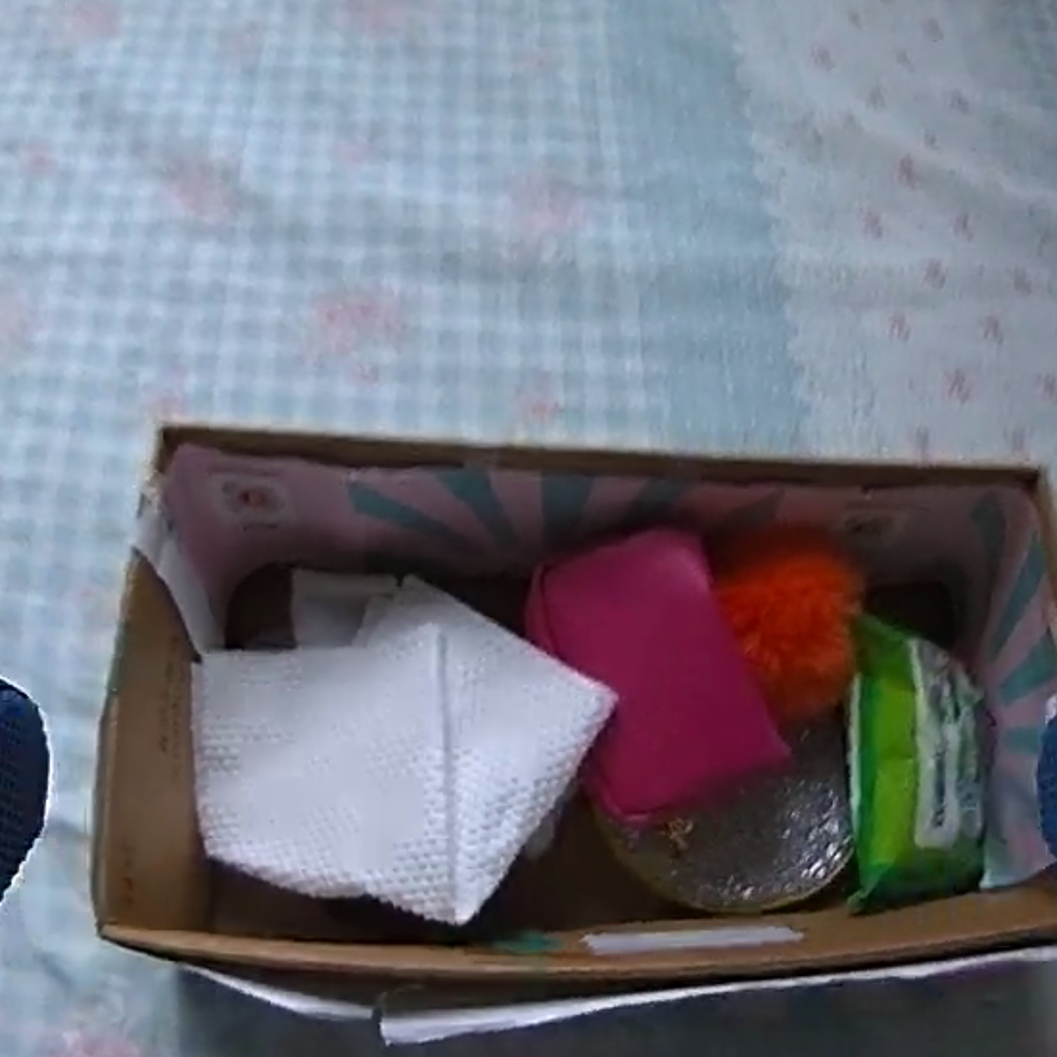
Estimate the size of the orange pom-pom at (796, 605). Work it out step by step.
True span ≈ 6.7 cm
Edge pixels: (763, 532), (841, 703)
Span in pixels = √((841 − 763)² + (703 − 532)²) = 188 px
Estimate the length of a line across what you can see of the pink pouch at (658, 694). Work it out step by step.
True span ≈ 9.3 cm
Edge pixels: (603, 546), (699, 803)
Span in pixels = √((699 − 603)² + (803 − 546)²) = 274 px
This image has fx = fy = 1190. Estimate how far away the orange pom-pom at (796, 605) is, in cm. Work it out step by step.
Depth = focal length × true span / span in pixels = 1190 × 6.7 / 188 = 42.4 cm
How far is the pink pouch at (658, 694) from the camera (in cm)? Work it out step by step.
Depth = focal length × true span / span in pixels = 1190 × 9.3 / 274 = 40.4 cm
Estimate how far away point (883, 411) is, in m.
0.51
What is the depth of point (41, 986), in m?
0.36
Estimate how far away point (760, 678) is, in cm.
38.6
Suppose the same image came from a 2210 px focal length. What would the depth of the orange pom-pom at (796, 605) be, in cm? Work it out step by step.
Depth = focal length × true span / span in pixels = 2210 × 6.7 / 188 = 78.8 cm
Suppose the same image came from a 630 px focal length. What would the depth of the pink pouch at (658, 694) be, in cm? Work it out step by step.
Depth = focal length × true span / span in pixels = 630 × 9.3 / 274 = 21.4 cm
